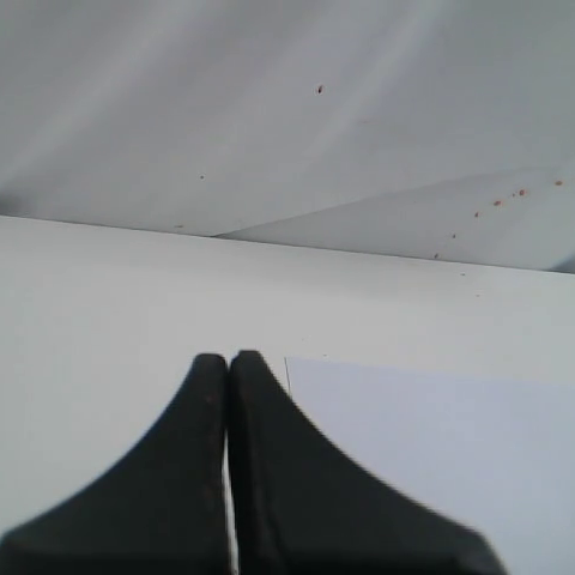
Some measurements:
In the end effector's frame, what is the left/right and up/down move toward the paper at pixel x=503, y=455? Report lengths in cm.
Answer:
20 right, 21 down
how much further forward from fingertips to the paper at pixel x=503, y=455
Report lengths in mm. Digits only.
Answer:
253
